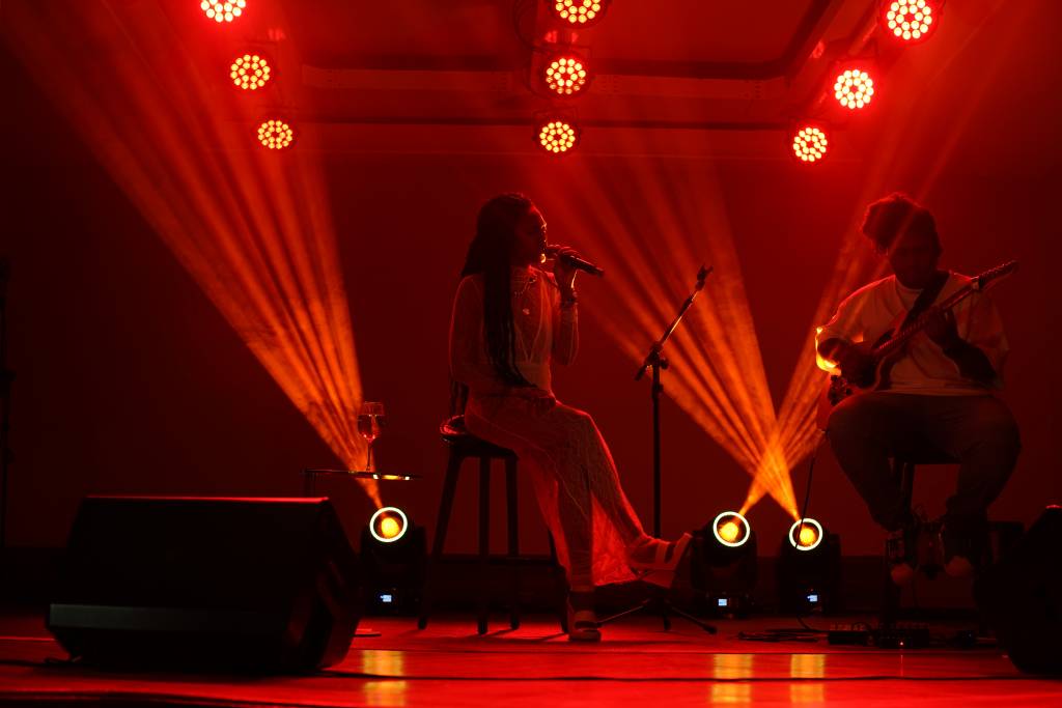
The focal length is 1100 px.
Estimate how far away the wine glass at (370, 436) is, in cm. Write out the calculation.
Edges: (373, 401), (366, 472)
Real size ≈ 24.2 cm
Size in pixels = √((373 − 366)² + (472 − 401)²) = 71 px
Depth = focal length × real size / size in pixels = 1100 × 24.2 / 71 = 374.9 cm
